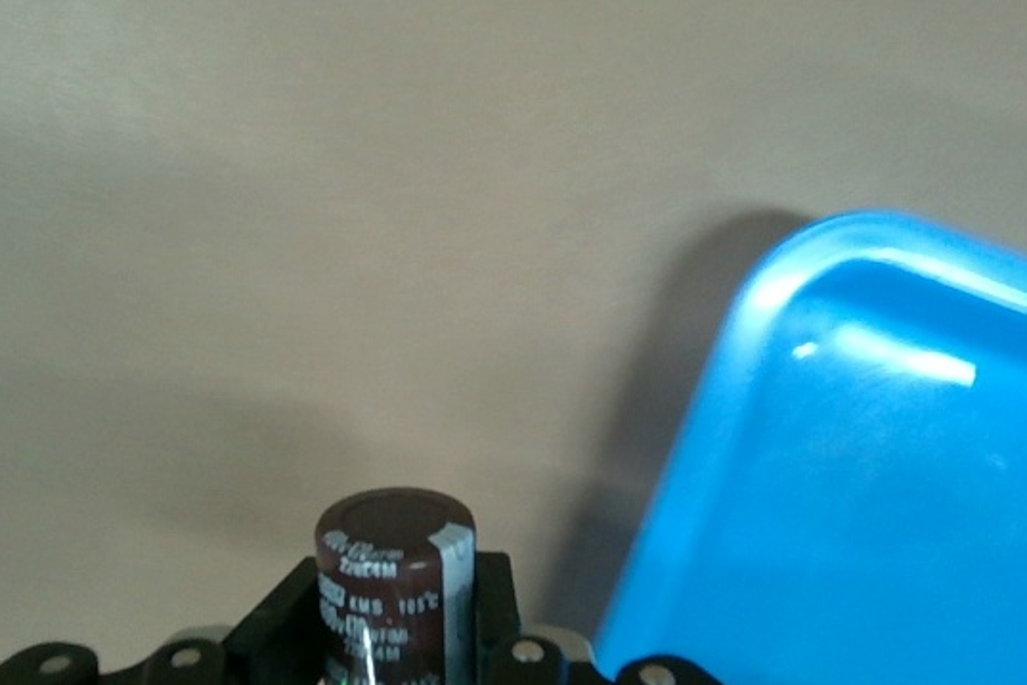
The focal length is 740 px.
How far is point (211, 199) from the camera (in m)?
0.217
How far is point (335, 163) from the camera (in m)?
0.216
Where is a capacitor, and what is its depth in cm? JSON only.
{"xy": [394, 641], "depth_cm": 12.3}
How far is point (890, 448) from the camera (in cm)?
22.8
